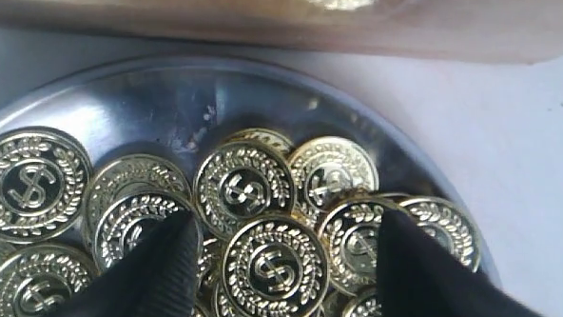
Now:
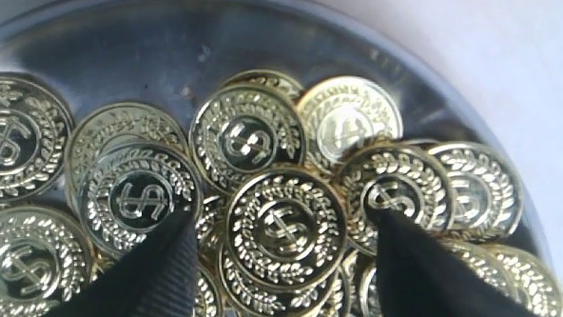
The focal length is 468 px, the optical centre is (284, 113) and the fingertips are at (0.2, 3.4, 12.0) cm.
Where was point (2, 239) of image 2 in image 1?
[24, 274]
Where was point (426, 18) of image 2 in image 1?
[399, 88]
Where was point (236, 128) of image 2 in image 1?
[234, 178]
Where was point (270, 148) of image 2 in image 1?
[263, 197]
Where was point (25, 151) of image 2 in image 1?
[49, 195]
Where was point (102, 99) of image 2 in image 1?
[119, 150]
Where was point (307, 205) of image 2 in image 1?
[294, 249]
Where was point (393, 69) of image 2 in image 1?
[370, 131]
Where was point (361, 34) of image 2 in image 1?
[344, 101]
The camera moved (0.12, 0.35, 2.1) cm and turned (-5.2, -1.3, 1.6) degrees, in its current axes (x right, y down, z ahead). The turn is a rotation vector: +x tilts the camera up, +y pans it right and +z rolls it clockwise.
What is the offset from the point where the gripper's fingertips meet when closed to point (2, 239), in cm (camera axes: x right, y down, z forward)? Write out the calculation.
Same point in image 1: (24, 274)
Lens distortion: small
Corrected for the turn = (24, 274) rotated by (5.2, 1.3, -1.6) degrees = (48, 233)
Shift in x = 48 - 2 = 46 px
Pixels from centre = 48 - 284 = -236 px
Depth = (focal length * move right - pixels from centre * move ahead) / shift = (468 * 0.12 - (-236) * 2.1) / 46 = (56.16 - (-495.6)) / 46 = 551.76 / 46 = 12.0 cm
Right of the camera = (x - centre x) * depth / focal length = (2 - 284) * 12.0 / 468 = -7.2 cm
Down from the camera = (y - centre y) * depth / focal length = (239 - 113) * 12.0 / 468 = 3.2 cm
Offset = (right, down, depth) - fingertips = (-7.2, 3.2, 12.0) - (0.2, 3.4, 12.0) = (-7.4, -0.2, 0.0) cm
Between the fingers? no
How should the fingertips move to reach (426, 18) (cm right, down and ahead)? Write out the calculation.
Same point in image 1: (399, 88)
Lens distortion: small
Corrected for the turn = (399, 88) rotated by (5.2, 1.3, -1.6) degrees = (410, 41)
Shift in y = 41 - 18 = 23 px
Pixels from centre = 41 - 113 = -72 px
Depth = (focal length * move down - pixels from centre * move ahead) / shift = (468 * 0.35 - (-72) * 2.1) / 23 = (163.8 - (-151.2)) / 23 = 315 / 23 = 13.7 cm
Right of the camera = (x - centre x) * depth / focal length = (426 - 284) * 13.7 / 468 = 4.2 cm
Down from the camera = (y - centre y) * depth / focal length = (18 - 113) * 13.7 / 468 = -2.8 cm
Offset = (right, down, depth) - fingertips = (4.2, -2.8, 13.7) - (0.2, 3.4, 12.0) = (4.0, -6.2, 1.7) cm
Between the fingers? no
